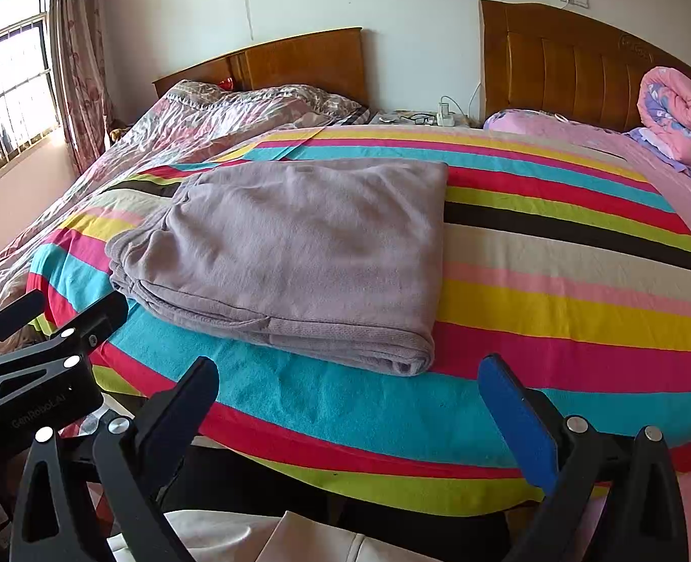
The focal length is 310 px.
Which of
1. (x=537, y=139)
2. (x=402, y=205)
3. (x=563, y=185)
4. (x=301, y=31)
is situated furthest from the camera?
(x=301, y=31)

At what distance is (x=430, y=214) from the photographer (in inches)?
11.02

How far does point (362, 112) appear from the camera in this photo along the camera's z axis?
1.444m

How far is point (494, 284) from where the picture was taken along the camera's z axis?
0.803 feet

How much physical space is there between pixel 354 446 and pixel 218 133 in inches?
60.81

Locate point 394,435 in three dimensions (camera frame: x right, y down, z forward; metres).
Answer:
(0.029, 0.093, 0.172)

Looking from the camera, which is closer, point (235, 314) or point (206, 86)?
point (235, 314)

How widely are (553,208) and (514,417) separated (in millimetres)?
341

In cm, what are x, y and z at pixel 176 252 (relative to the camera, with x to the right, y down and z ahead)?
(-15.7, -2.6, 25.9)

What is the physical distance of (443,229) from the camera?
28.1 cm

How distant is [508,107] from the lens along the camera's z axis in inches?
46.61

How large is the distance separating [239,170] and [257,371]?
9.40 inches

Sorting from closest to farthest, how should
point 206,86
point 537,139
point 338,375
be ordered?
1. point 338,375
2. point 537,139
3. point 206,86

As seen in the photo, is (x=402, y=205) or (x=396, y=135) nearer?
(x=402, y=205)

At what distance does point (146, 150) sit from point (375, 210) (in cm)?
163.2

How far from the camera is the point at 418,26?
3.811 feet

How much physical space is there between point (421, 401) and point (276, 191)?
9.08 inches

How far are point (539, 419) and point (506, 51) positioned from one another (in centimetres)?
162.6

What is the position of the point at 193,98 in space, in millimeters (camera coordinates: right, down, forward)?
(-888, -1046, 1431)

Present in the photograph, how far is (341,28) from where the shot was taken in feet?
4.128

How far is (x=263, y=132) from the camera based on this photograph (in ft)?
3.775

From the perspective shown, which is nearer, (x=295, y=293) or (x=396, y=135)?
(x=295, y=293)

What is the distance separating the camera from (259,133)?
3.728ft
